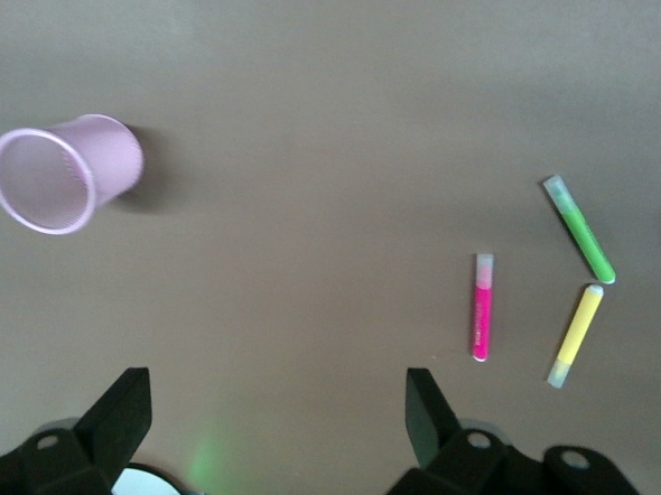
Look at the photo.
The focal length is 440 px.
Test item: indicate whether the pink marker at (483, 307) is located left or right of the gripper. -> right
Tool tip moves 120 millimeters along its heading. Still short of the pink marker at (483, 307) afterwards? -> yes
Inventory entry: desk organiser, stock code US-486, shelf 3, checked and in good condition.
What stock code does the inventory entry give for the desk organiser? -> The stock code given is US-486.
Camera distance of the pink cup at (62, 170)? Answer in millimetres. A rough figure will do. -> 431 millimeters
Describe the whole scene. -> A pale purple mesh cup lies on its side at the left of a plain grey surface. Three markers, one green, one pink and one yellow, are lying on the right. Black gripper fingers reach in from the bottom edge.
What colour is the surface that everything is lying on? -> Greyish brown
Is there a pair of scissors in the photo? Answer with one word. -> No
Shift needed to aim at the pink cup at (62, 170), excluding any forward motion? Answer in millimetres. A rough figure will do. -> left by 234 millimeters / up by 99 millimeters
